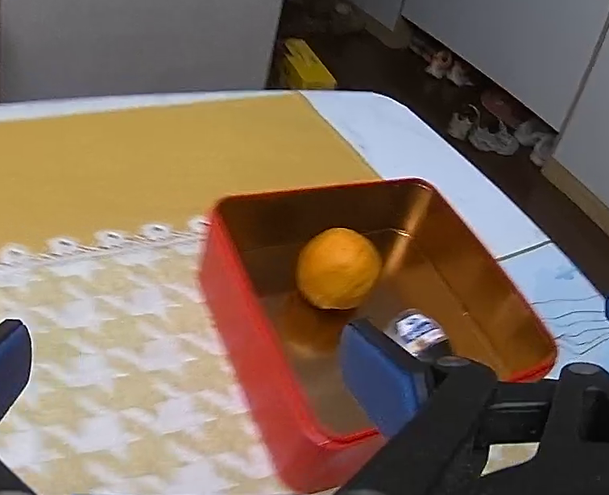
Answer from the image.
distance from camera to the point at 370,485: 0.07 m.
front-most of the point at 151,59, the point at 404,99: The point at 151,59.
distance the point at 273,12 to the point at 370,276: 1.15 m.
estimated depth of the point at 228,353: 0.37 m.
depth to the point at 370,276: 0.39 m.
measured depth of the point at 135,29: 1.22 m.
camera range to the point at 273,12: 1.38 m.
